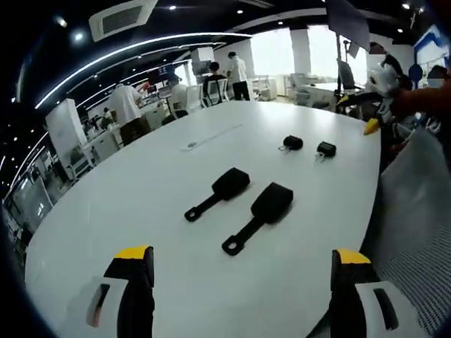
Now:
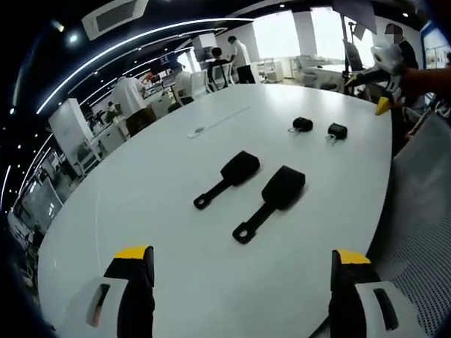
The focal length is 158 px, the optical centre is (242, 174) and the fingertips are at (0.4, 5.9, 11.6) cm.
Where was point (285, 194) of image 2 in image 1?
[273, 209]
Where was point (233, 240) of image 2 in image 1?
[222, 252]
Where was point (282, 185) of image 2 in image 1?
[271, 200]
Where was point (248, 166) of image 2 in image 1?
[238, 182]
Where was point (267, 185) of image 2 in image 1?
[256, 200]
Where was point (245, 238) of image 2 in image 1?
[234, 250]
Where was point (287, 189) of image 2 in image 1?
[276, 205]
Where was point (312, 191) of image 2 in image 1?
[299, 206]
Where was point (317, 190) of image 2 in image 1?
[305, 206]
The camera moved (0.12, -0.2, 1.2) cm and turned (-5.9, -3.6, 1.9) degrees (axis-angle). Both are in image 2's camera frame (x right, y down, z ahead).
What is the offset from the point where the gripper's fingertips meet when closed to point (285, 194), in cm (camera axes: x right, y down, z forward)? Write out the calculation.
In image 1: (273, 209)
Lens distortion: small
With the camera's turn undone = (273, 209) rotated by (5.9, 3.6, -1.9) degrees = (284, 191)
Disparity in y = 191 − 194 = -3 px, too small to triangulate
Depth by eye ≈ 24.7 cm
Right of the camera ≈ 6.9 cm
Down from the camera ≈ 3.3 cm
From the fingertips = (right, down, depth) − fingertips = (6.9, 3.3, 24.7) − (0.4, 5.9, 11.6) = (6.5, -2.6, 13.1) cm
Is that point where the fingertips would close? no
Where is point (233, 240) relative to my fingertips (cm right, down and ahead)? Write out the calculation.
In image 1: (222, 252)
Lens distortion: small
With the camera's turn undone = (222, 252) rotated by (5.9, 3.6, -1.9) degrees = (235, 233)
Disparity in y = 233 − 240 = -7 px, too small to triangulate
Depth by eye ≈ 23.7 cm
Right of the camera ≈ -1.5 cm
Down from the camera ≈ 10.5 cm
From the fingertips = (right, down, depth) − fingertips = (-1.5, 10.5, 23.7) − (0.4, 5.9, 11.6) = (-1.9, 4.6, 12.1) cm
Is that point where the fingertips would close? no
